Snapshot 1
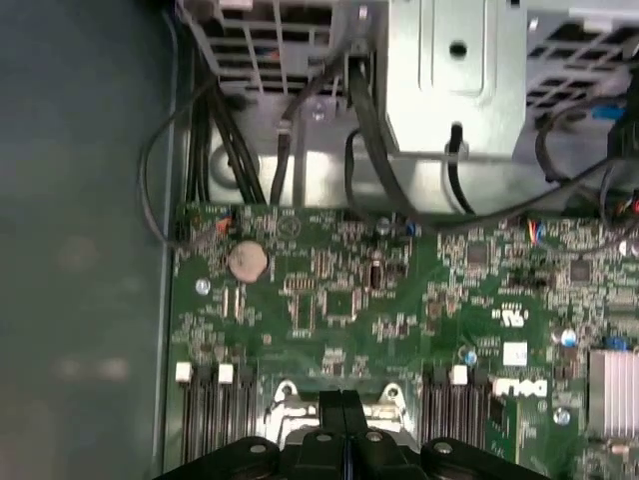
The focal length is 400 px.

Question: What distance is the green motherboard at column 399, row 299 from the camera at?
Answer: In camera coordinates, the green motherboard at column 399, row 299 has a depth of 211 mm.

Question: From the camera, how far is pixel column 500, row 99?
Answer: Pixel column 500, row 99 sits 133 mm from the camera.

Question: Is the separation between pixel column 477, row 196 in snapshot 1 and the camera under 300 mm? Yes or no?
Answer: Yes.

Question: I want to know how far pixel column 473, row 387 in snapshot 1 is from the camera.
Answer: The distance from the camera to pixel column 473, row 387 in snapshot 1 comes out to 203 mm.

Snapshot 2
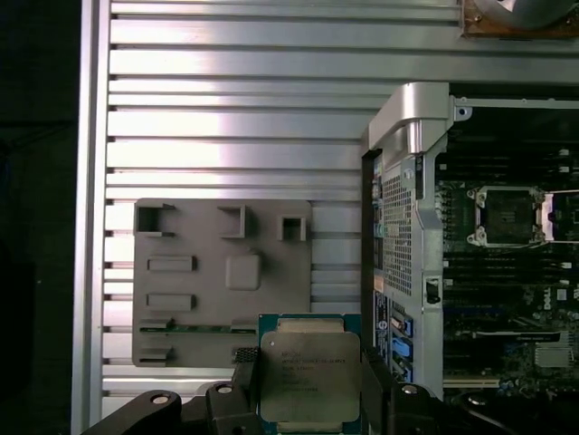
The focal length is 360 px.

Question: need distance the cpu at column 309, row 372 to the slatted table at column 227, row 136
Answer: Going straight from the cpu at column 309, row 372 to the slatted table at column 227, row 136 covers 360 mm.

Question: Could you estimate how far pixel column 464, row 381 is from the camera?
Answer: Pixel column 464, row 381 appears at a camera distance of 426 mm.

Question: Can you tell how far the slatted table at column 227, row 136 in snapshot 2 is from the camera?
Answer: The slatted table at column 227, row 136 in snapshot 2 sits 456 mm from the camera.

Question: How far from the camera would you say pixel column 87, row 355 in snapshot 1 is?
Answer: The camera sees pixel column 87, row 355 in snapshot 1 at a depth of 133 mm.

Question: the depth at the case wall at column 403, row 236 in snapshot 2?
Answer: The case wall at column 403, row 236 in snapshot 2 lies at roughly 333 mm from the camera.

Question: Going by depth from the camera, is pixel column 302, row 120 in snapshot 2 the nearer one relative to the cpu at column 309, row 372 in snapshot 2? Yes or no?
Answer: No.

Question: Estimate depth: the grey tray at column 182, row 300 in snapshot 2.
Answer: The camera depth at the grey tray at column 182, row 300 in snapshot 2 is 431 mm.

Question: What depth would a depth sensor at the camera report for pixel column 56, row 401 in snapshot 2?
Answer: The depth of pixel column 56, row 401 in snapshot 2 is 1260 mm.

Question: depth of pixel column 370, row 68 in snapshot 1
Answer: The estimated depth of pixel column 370, row 68 in snapshot 1 from the camera is 151 mm.

